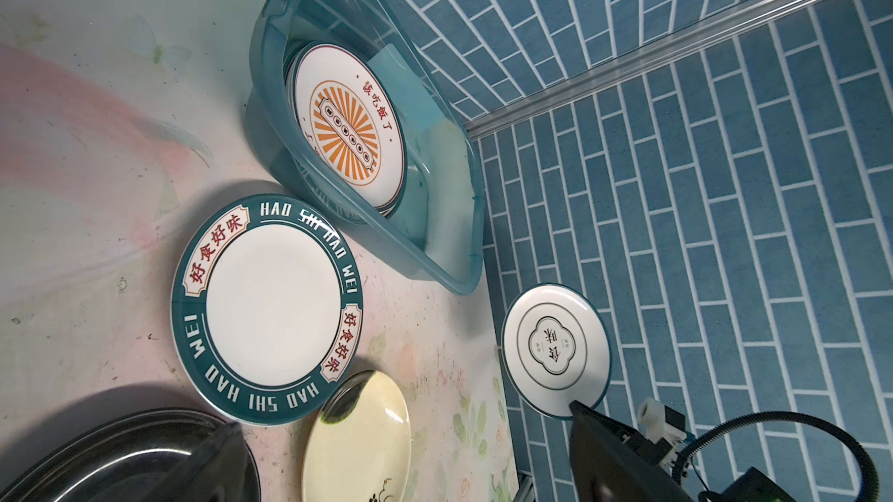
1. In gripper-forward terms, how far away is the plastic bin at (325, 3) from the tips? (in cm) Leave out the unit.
40
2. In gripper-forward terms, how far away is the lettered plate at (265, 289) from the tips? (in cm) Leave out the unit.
19
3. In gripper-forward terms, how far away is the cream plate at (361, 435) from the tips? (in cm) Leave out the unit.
17
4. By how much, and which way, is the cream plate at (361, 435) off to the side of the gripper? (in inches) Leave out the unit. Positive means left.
2
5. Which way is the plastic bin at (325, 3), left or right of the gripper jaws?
left
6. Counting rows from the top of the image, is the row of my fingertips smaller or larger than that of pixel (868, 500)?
smaller
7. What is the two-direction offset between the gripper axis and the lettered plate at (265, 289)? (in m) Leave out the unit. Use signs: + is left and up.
(0.12, -0.08)
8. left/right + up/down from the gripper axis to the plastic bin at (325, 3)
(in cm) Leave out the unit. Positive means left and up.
(9, 15)
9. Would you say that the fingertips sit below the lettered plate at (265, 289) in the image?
yes
